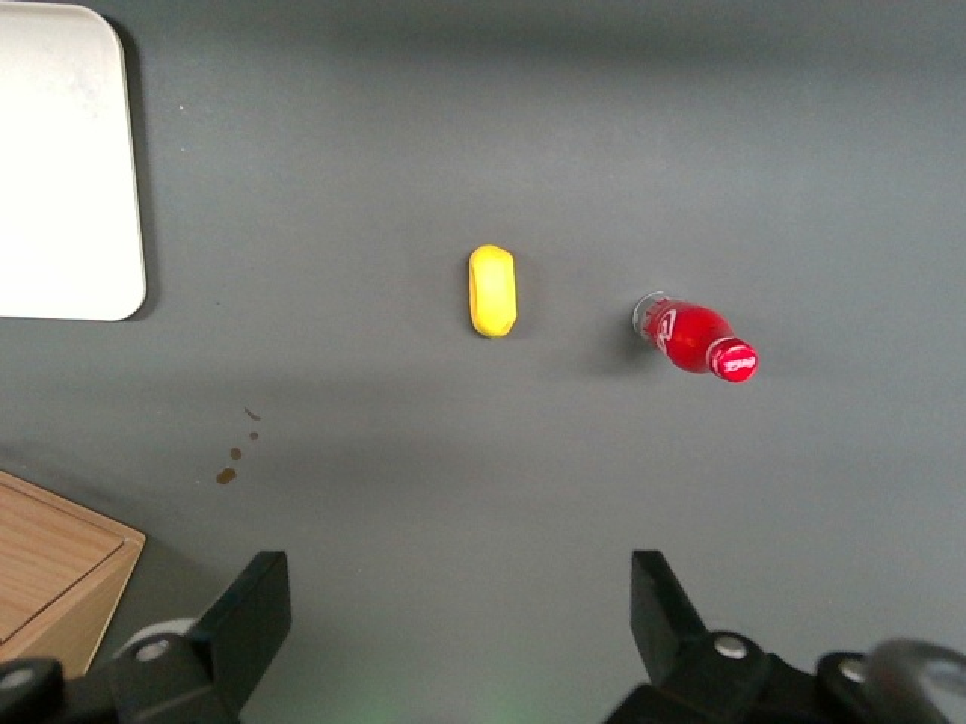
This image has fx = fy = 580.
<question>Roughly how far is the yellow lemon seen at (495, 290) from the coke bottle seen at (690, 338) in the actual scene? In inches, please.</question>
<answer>Roughly 6.6 in in a straight line.</answer>
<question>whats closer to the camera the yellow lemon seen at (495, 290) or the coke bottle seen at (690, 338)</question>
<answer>That's the coke bottle.</answer>
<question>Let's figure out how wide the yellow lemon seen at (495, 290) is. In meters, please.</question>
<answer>I'd put it at 0.042 m.</answer>
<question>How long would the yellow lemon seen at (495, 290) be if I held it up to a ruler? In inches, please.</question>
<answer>around 3.2 in</answer>
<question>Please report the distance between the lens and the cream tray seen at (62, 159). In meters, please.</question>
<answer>The camera is 0.511 m from the cream tray seen at (62, 159).</answer>
